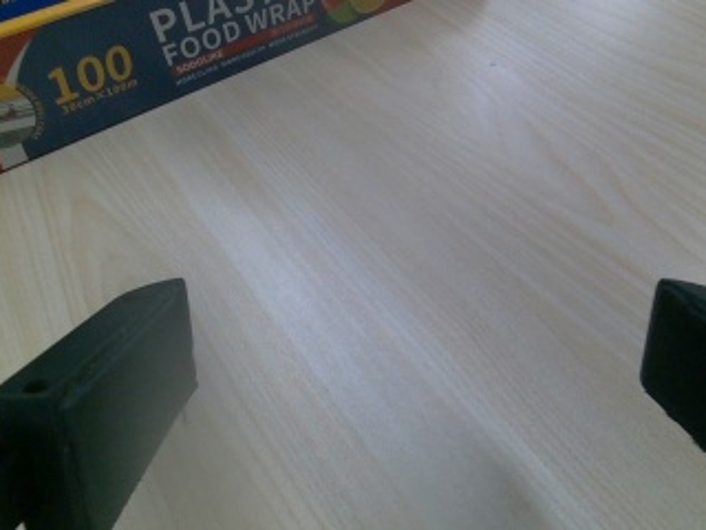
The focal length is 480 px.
I need the actual distance from the spot at pixel (162, 451) to the spot at pixel (365, 312), not the on-screen one. Reply in plain English.

About 78 mm, straight-line.

Who's closer to the camera, the spot at pixel (111, 442) or the spot at pixel (186, 480)? Reply in plain English.

Closer: the spot at pixel (111, 442)

what is distance of the spot at pixel (162, 451) to the camera
Reply in plain English.

Its depth is about 147 mm.

Is the spot at pixel (365, 312) or the spot at pixel (572, 102) the nearer one? Reply in plain English.

The spot at pixel (365, 312) sits closer.

For this image, determine the depth of the spot at pixel (146, 493). Reply in plain English.

Its depth is about 141 mm.

distance from camera to the spot at pixel (118, 23)? Reply in plain English.

209 mm or so.

